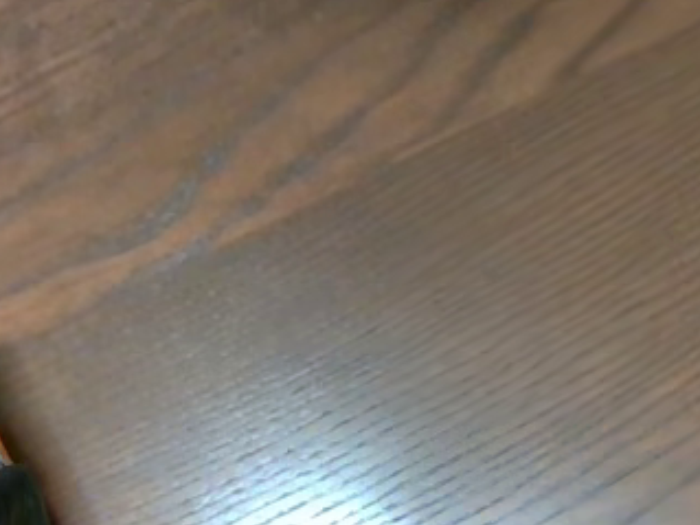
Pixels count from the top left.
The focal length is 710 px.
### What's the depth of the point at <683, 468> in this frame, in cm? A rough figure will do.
27 cm, roughly.

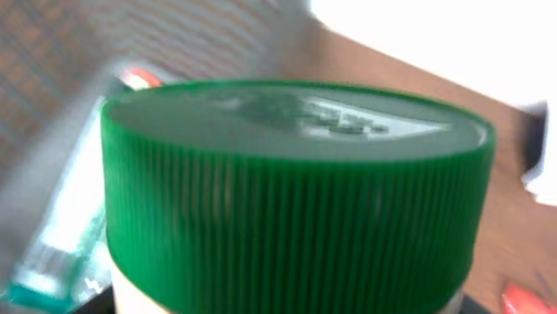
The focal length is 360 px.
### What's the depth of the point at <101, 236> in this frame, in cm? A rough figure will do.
41 cm, roughly.

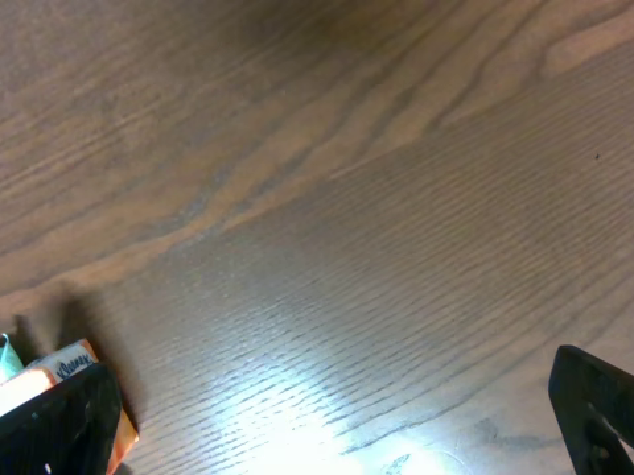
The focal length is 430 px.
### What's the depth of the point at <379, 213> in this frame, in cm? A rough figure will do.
26 cm, roughly.

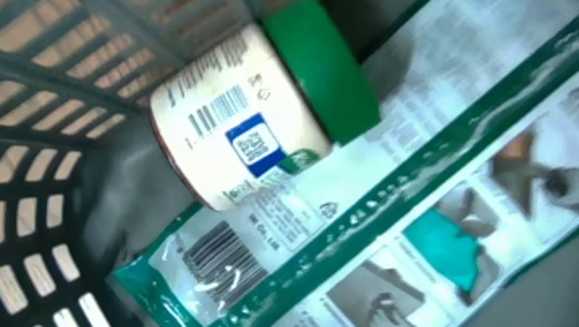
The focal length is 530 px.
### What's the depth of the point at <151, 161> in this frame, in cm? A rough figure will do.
28 cm, roughly.

